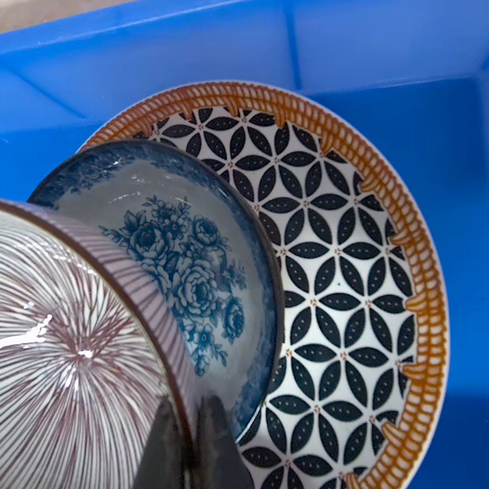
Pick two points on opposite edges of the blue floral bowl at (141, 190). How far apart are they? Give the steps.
Actual size ≈ 9.8 cm
Edges: (90, 148), (275, 358)
Size in the image = √((275 − 90)² + (358 − 148)²) = 280 px
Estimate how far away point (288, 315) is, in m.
0.195
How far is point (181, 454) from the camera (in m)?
0.077
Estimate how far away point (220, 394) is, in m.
0.153
